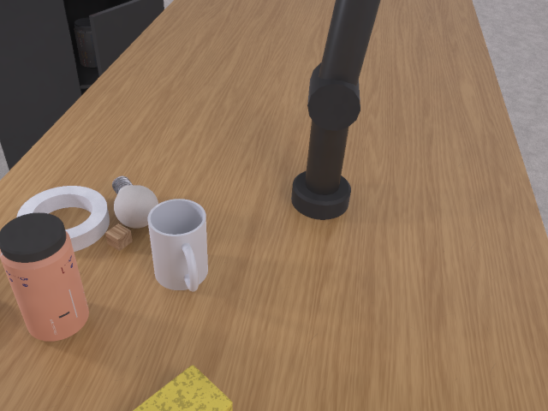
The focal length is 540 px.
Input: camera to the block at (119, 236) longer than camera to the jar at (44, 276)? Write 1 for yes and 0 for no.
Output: 1
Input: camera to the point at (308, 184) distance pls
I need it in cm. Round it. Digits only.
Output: 78
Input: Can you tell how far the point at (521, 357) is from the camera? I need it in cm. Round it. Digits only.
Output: 62
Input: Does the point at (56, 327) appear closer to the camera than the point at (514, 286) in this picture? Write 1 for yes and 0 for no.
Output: 1
